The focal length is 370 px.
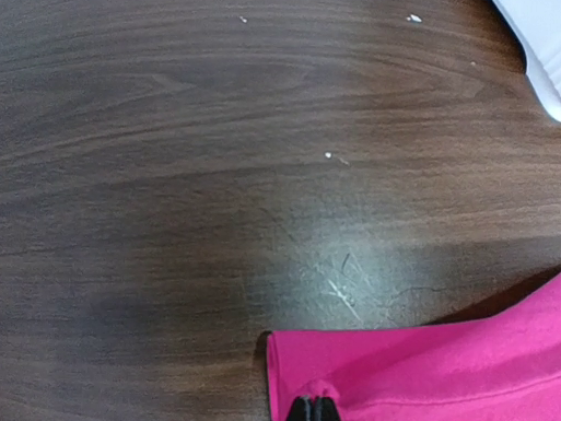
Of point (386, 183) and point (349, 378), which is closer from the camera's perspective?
point (349, 378)

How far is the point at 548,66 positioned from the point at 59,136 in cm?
33.0

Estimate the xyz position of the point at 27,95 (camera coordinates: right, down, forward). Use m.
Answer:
(-0.164, -0.074, 0.193)

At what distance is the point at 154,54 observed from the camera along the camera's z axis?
0.680 ft

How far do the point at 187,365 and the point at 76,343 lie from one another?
0.195 feet

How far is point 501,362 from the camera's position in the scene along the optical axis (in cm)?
16.3

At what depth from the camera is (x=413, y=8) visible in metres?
0.242

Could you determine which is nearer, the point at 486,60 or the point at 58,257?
the point at 58,257

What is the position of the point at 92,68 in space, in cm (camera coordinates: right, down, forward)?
(-12.0, -9.0, 20.1)

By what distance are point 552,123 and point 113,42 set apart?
0.325 meters

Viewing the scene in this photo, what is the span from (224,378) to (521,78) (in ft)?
0.969

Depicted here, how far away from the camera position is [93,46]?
206 mm

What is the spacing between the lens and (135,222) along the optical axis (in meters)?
0.178

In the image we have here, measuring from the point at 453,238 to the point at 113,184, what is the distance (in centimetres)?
18.9

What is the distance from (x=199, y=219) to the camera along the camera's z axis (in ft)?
0.597

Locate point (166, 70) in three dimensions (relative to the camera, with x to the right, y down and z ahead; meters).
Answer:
(-0.069, -0.084, 0.205)

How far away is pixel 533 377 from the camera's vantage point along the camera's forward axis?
162 mm

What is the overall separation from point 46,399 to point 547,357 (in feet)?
0.929

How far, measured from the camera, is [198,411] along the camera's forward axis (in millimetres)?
155

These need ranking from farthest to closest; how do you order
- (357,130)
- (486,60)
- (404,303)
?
1. (486,60)
2. (357,130)
3. (404,303)

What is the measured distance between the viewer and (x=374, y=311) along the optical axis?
0.177 meters

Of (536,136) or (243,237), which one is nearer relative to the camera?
(243,237)

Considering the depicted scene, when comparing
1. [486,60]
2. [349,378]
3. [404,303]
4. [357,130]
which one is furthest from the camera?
[486,60]
